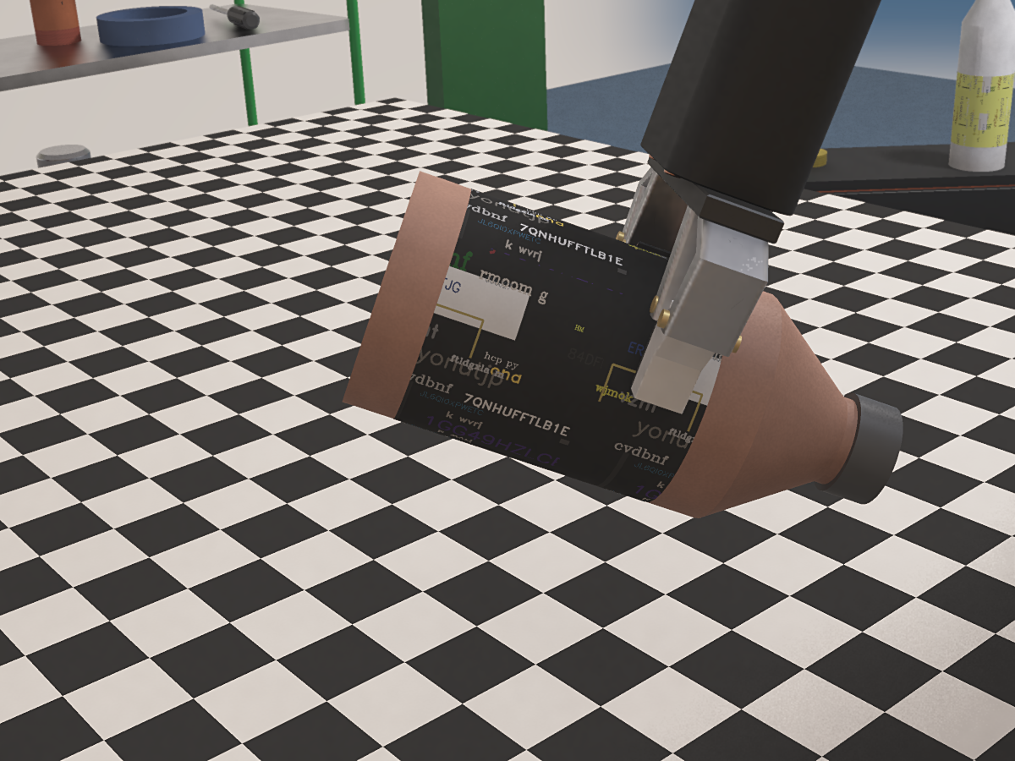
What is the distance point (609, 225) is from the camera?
2.948 feet

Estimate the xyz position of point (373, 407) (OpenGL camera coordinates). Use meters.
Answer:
(-0.037, -0.008, -0.371)

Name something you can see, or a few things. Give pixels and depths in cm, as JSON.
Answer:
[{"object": "bottle", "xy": [566, 354], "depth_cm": 35.1}]

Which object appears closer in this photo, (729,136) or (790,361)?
(729,136)

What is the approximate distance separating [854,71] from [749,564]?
5.796 metres

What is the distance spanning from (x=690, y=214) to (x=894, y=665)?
18.7 centimetres

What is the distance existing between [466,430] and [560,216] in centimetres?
56.9

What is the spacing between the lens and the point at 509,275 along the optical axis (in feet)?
1.153

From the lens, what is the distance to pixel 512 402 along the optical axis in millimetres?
356

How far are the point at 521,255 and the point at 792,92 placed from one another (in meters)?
0.080

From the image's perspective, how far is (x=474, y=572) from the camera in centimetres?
50.3

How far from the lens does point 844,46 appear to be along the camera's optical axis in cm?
32.7

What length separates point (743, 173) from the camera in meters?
0.334

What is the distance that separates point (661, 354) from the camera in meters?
0.337

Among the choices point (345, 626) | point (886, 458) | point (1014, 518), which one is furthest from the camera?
point (1014, 518)

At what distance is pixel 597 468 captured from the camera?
369mm

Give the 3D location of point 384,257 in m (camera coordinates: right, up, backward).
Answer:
(-0.077, 0.077, -0.853)

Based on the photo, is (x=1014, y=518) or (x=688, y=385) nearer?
(x=688, y=385)
